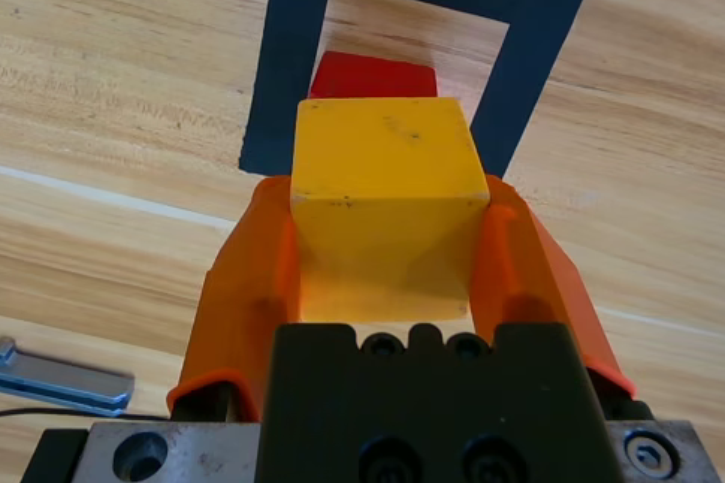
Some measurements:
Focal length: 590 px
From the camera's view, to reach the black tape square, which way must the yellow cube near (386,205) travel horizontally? right
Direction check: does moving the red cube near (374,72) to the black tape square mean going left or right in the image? right
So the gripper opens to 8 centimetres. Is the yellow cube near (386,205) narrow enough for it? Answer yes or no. yes
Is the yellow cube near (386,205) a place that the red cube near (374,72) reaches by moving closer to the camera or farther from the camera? closer
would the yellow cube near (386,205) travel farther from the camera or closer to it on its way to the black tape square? farther
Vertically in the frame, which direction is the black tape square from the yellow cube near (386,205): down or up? up
